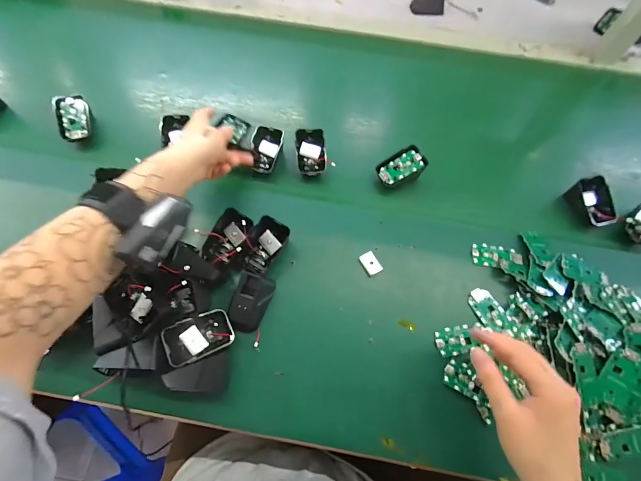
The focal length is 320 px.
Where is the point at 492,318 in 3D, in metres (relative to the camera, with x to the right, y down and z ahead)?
(0.212, 0.095, 0.392)

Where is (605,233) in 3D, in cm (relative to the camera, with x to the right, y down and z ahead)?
(41.5, -1.1, 46.4)

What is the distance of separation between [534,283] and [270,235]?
33.2cm

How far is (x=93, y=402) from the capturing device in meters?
0.329

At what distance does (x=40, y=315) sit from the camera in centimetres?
22.8

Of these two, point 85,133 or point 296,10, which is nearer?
point 85,133

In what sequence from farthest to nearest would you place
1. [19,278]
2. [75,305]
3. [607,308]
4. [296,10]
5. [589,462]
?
[296,10] > [607,308] > [589,462] > [75,305] > [19,278]

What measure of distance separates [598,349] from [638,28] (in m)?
0.586

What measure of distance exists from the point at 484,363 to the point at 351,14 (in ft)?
2.376

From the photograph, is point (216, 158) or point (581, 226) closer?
point (216, 158)

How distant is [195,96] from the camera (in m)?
0.551

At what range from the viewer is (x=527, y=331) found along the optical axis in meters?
0.386

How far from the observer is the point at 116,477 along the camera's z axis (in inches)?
28.48

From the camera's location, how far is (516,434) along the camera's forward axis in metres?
0.265

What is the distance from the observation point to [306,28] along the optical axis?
1.945ft

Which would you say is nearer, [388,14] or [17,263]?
[17,263]

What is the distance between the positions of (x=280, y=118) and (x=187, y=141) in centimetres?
23.4

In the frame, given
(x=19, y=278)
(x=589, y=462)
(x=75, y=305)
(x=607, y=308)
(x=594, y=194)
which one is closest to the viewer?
(x=19, y=278)

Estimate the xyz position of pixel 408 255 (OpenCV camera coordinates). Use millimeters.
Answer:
(118, 20, 428)

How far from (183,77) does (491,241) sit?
57.4 centimetres

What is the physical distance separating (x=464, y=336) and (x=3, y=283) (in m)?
0.430

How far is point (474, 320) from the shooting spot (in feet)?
1.293

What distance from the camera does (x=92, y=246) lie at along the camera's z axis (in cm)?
26.2
